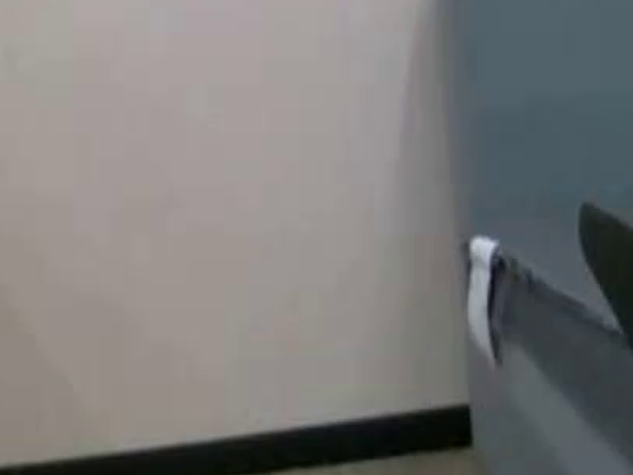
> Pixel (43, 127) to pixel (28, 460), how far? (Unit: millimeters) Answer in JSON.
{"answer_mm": 380}
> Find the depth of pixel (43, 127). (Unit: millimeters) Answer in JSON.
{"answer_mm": 1103}
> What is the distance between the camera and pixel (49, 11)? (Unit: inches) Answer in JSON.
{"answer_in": 42.8}
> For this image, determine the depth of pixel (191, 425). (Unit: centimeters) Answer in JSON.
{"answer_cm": 116.1}
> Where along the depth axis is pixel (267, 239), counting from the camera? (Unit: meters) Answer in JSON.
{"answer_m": 1.139}
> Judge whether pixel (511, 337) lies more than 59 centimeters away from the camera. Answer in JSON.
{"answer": true}
